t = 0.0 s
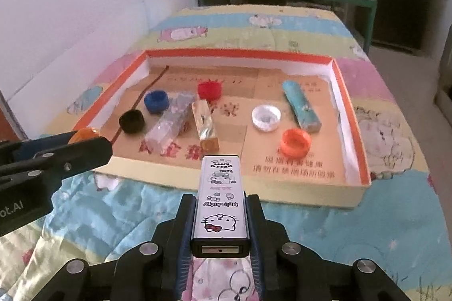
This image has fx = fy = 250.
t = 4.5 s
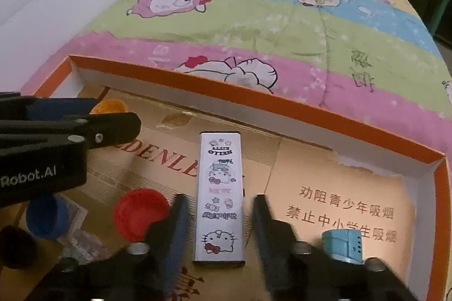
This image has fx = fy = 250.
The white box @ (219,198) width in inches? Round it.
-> 1 inch
